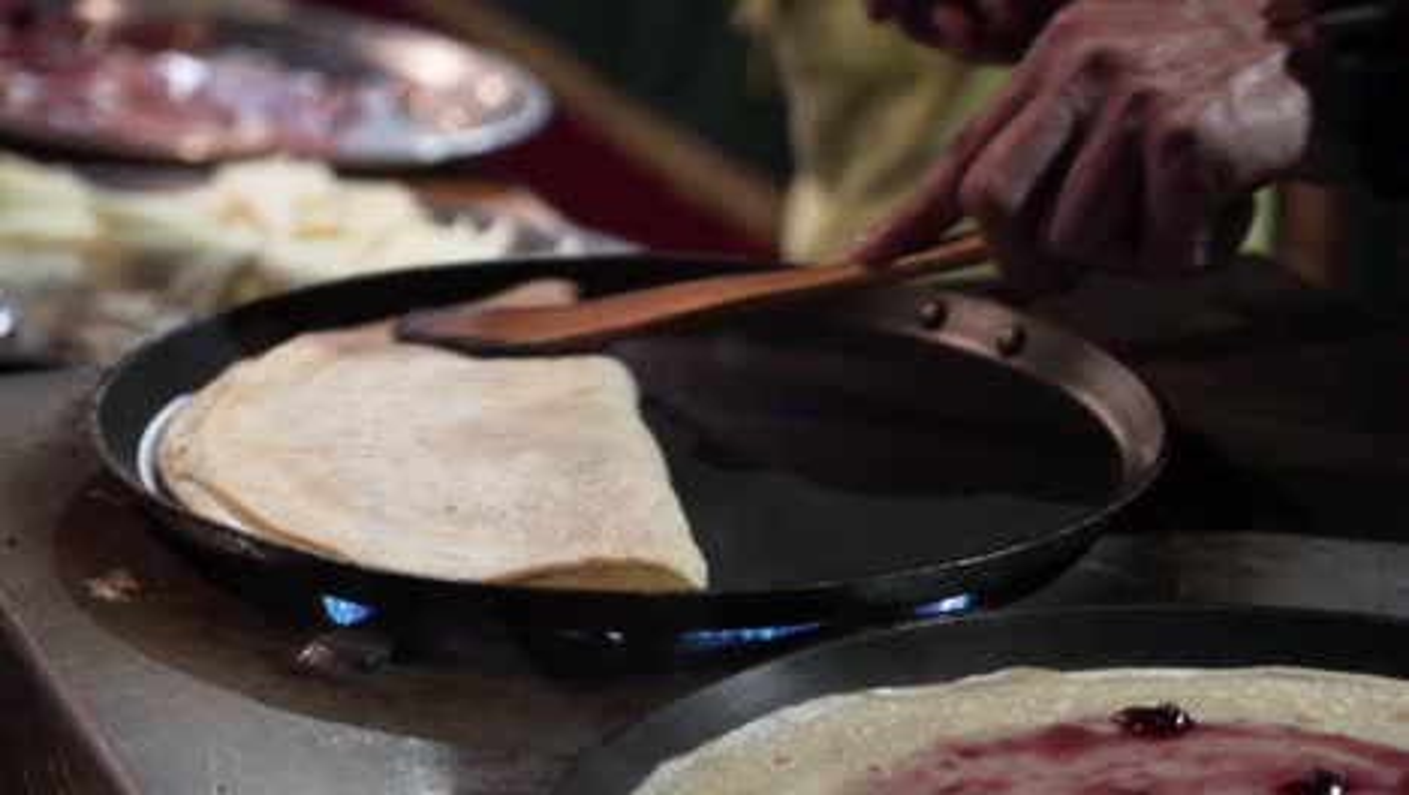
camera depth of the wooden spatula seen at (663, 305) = 112.0 centimeters
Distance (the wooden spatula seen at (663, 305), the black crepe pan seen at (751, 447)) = 6.9 centimeters
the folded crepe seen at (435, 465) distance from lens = 103.2 centimeters
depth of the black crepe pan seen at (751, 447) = 107.3 centimeters
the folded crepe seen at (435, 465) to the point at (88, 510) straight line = 9.7 centimeters
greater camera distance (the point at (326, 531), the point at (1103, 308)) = the point at (1103, 308)
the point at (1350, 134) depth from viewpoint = 108.1 centimeters
